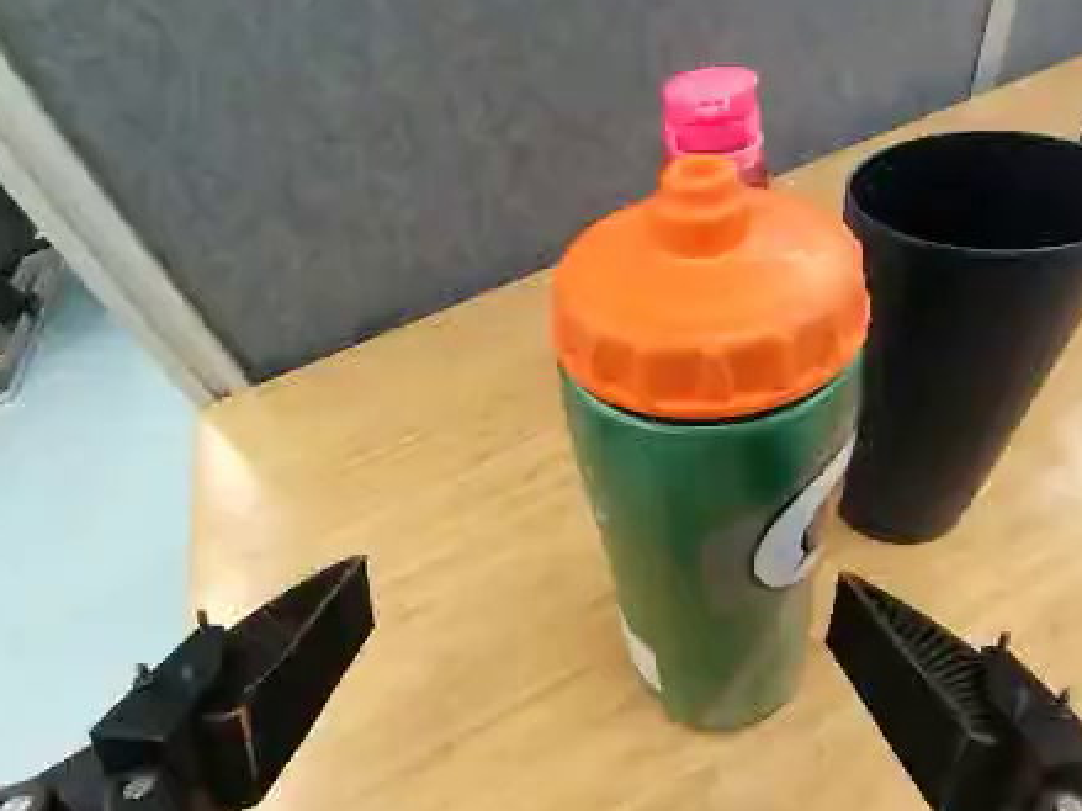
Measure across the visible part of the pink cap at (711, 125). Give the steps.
Real span ≈ 4.9 cm
Opposite edges: (663, 128), (761, 123)
Span in pixels = √((761 - 663)² + (128 - 123)²) = 98 px
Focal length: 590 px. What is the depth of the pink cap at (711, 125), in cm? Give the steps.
Depth = focal length × real span / span in pixels = 590 × 4.9 / 98 = 29.5 cm
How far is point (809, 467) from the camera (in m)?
0.129
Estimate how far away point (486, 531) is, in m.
0.343
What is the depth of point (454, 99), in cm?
44.3
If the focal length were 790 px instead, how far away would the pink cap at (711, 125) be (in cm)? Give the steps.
Depth = focal length × real span / span in pixels = 790 × 4.9 / 98 = 39.5 cm
